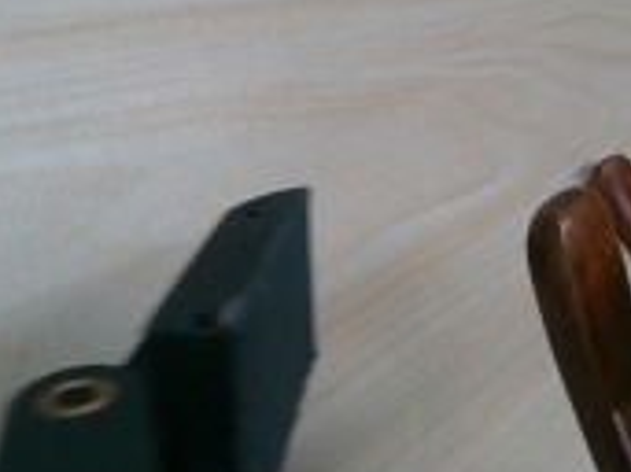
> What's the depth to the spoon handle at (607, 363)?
About 3.0 inches.
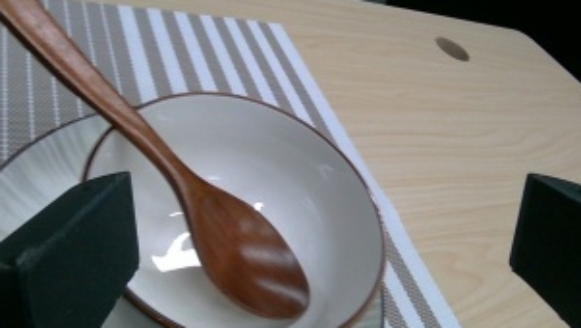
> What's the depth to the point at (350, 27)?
About 18.3 inches.
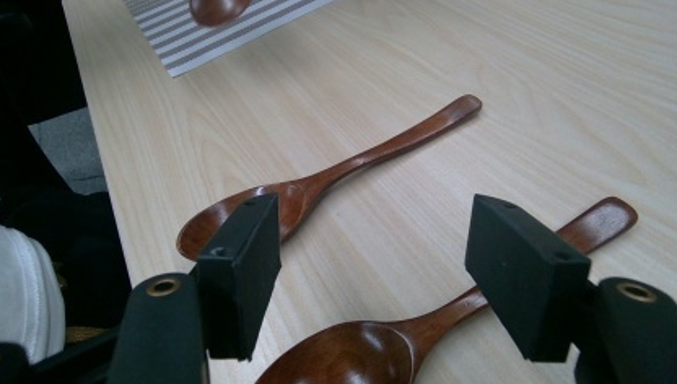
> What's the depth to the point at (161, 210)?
About 8.3 inches.
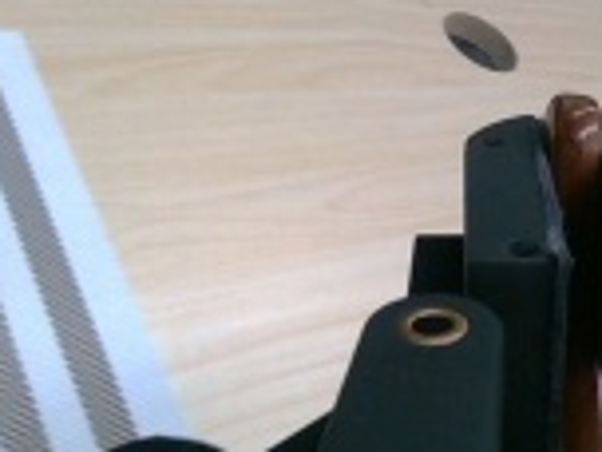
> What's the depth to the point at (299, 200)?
About 13.9 inches.
